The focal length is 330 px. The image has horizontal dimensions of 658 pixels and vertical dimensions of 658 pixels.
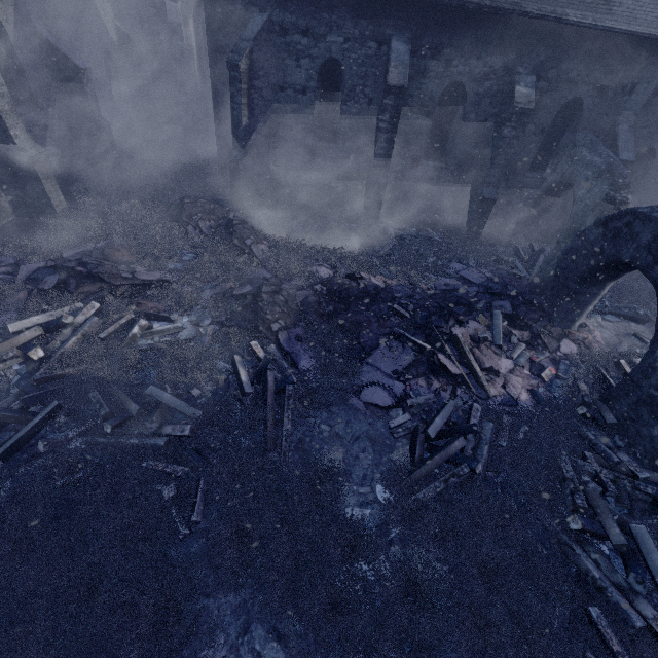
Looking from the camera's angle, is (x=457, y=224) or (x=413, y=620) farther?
(x=457, y=224)

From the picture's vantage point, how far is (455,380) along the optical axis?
802 cm

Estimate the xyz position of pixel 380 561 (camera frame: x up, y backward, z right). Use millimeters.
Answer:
(-3630, -5129, 809)

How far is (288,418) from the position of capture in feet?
21.2

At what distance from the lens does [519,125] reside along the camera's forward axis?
1119cm

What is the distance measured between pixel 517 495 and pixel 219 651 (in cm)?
530

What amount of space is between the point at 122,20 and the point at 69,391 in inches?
796

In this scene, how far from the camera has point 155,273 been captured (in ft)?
30.6

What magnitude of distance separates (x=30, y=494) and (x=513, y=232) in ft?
57.8

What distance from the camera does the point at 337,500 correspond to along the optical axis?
5.76 m

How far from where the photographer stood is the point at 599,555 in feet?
17.5

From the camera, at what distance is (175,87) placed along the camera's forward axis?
60.4 ft

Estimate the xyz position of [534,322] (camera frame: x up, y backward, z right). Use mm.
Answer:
(200, -9859, 6147)

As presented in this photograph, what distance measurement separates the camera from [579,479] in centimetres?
636

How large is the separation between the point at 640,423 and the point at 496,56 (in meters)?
11.7

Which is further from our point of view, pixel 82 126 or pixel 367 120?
pixel 82 126

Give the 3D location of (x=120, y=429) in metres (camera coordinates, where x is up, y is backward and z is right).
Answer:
(-1.80, -5.89, -3.73)

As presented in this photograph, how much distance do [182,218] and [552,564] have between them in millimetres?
13355

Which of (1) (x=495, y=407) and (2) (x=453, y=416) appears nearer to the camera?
(2) (x=453, y=416)

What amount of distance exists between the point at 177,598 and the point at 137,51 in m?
23.2

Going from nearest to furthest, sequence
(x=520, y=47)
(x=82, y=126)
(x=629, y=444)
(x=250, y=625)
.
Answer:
(x=250, y=625) → (x=629, y=444) → (x=520, y=47) → (x=82, y=126)

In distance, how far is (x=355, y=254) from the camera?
11.7m

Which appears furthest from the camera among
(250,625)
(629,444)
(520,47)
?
(520,47)
